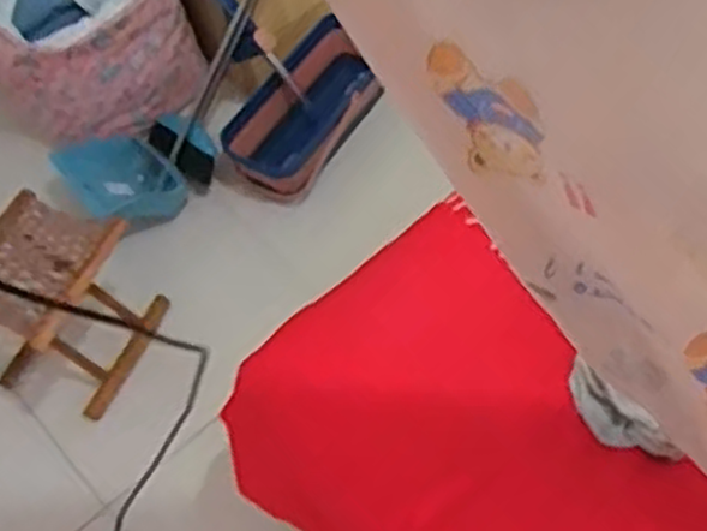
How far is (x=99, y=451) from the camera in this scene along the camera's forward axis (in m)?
1.83

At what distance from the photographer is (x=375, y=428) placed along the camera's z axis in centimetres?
132.9

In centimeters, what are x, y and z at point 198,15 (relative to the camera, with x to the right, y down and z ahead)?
(-36.5, -59.3, 216.9)

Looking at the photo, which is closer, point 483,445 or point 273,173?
point 483,445

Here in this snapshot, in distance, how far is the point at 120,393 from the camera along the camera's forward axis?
6.088 ft

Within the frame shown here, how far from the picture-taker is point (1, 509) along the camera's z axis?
1.81 metres

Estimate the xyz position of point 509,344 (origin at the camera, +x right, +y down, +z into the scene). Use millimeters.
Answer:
(233, 118, 1316)

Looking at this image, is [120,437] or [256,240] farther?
[256,240]

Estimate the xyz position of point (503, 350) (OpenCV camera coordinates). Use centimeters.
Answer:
(22.4, 12.7, 131.7)

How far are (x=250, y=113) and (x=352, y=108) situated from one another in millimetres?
240

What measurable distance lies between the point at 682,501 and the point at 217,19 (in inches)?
61.58

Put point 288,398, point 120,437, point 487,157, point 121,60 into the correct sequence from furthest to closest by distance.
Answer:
point 121,60
point 120,437
point 288,398
point 487,157

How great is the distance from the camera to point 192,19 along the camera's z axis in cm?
217.7

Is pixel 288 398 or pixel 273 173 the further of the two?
pixel 273 173

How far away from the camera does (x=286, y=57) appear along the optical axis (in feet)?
7.15

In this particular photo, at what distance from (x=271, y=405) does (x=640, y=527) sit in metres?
0.57

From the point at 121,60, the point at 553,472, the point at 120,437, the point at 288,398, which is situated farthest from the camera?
the point at 121,60

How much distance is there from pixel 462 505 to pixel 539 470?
0.394ft

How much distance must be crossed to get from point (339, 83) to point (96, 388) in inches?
37.13

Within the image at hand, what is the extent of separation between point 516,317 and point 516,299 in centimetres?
2.8

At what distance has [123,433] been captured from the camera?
5.977 feet

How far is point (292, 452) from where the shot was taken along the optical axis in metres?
1.34

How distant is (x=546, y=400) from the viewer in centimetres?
126.4
